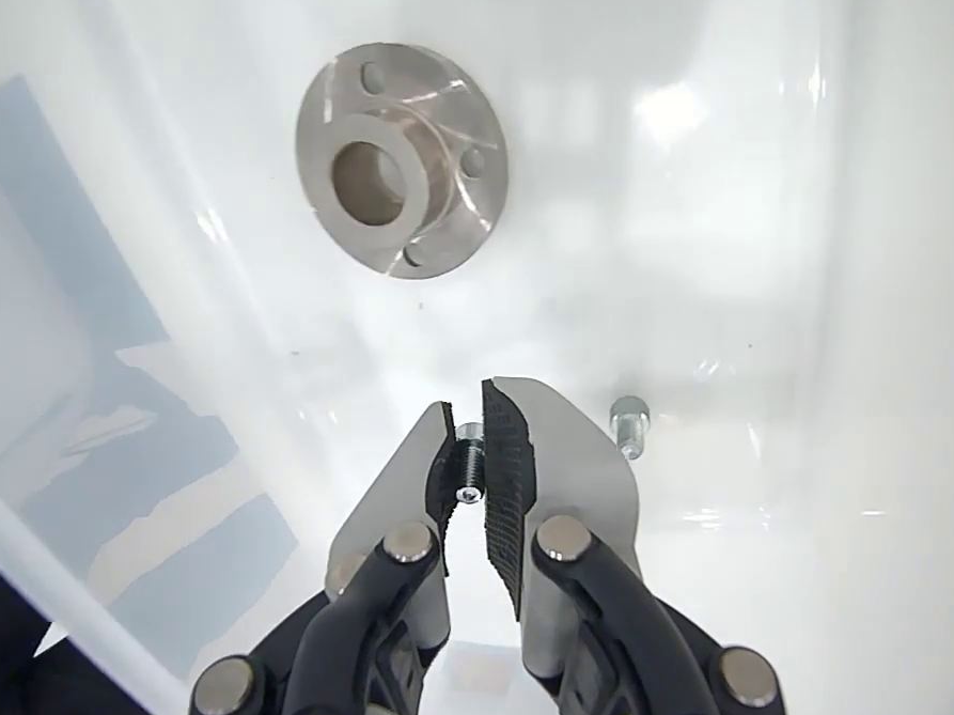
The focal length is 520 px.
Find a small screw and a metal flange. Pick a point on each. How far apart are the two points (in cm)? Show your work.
Small screw: at (466, 467), depth ≈ 12.0 cm
Metal flange: at (402, 158), depth ≈ 11.1 cm
Offset in the image plane ≈ 6.9 cm
Depth offset = 12.0 − 11.1 = 0.9 cm
Distance = √(offset in the image plane² + depth offset²) = √(6.9² + 0.9²) = 7.0 cm
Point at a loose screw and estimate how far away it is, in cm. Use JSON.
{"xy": [629, 424], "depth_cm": 15.7}
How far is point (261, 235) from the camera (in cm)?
15.9
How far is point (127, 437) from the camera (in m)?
0.180
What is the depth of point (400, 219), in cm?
11.9
